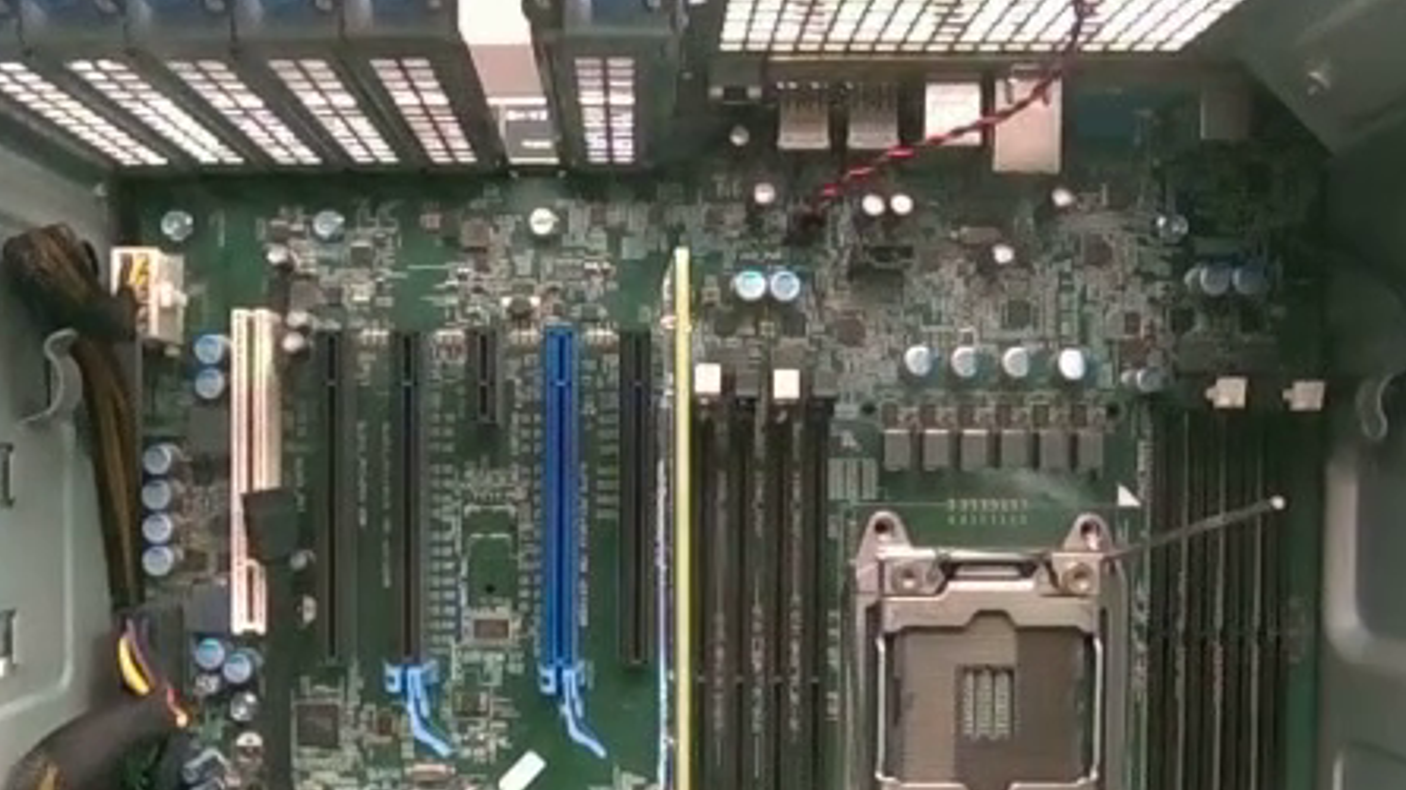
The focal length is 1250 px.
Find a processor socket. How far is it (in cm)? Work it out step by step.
Pixel: (984, 652)
Edges: (849, 699), (1124, 703)
Apparent size = √((1124 - 849)² + (703 - 699)²) = 275 px
Real size ≈ 7.5 cm
Distance from the camera = focal length · real size / apparent size = 1250 · 7.5 / 275 = 34.1 cm
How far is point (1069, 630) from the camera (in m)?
0.337
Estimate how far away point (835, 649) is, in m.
0.340
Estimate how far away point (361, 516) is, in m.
0.341
